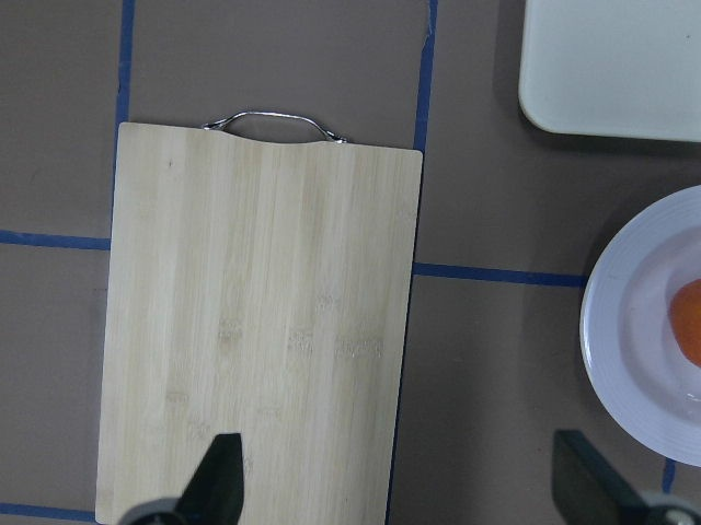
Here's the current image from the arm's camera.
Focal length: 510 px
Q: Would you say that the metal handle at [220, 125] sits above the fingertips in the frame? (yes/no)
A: yes
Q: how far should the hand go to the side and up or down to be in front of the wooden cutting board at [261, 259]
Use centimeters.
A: left by 8.6 centimeters, then up by 3.5 centimeters
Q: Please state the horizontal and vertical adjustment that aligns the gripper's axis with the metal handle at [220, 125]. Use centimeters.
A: left by 11.8 centimeters, then up by 14.2 centimeters
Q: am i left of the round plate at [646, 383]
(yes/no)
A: yes
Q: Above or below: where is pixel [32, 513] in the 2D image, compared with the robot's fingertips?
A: below
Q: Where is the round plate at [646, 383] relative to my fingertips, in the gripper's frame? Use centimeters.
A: right by 22.0 centimeters, then down by 6.3 centimeters, then forward by 23.6 centimeters
